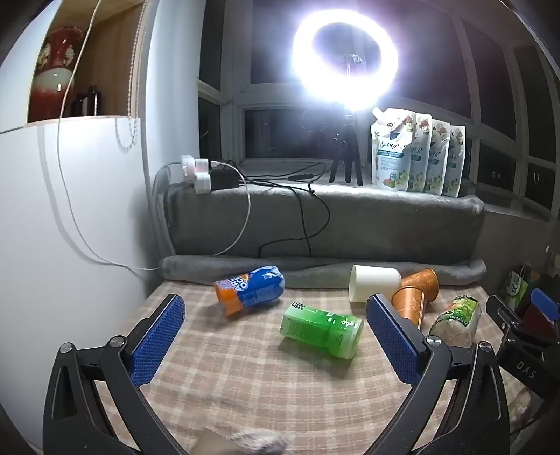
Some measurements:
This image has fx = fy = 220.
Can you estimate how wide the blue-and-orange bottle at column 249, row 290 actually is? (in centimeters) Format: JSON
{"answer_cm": 6.3}
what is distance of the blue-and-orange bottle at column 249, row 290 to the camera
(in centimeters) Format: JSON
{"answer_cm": 36.0}
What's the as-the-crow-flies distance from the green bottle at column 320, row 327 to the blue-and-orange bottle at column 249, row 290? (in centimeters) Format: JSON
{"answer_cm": 14.0}
